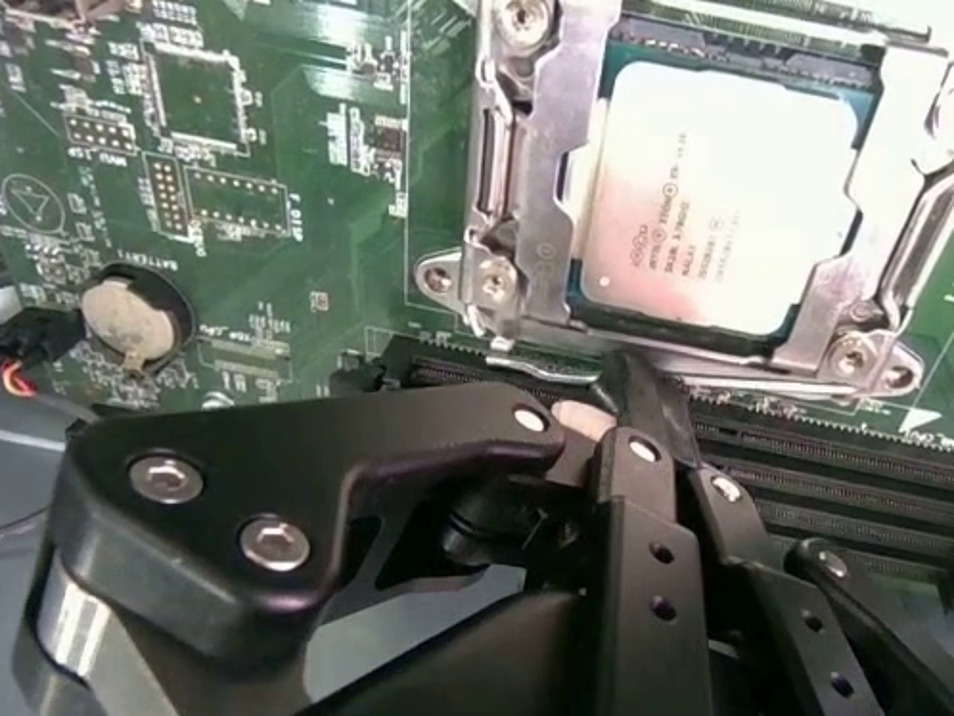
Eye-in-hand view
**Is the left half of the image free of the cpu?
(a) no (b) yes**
b

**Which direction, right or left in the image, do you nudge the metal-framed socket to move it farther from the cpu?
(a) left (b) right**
a

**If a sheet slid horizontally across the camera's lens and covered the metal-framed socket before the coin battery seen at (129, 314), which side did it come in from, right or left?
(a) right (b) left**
a

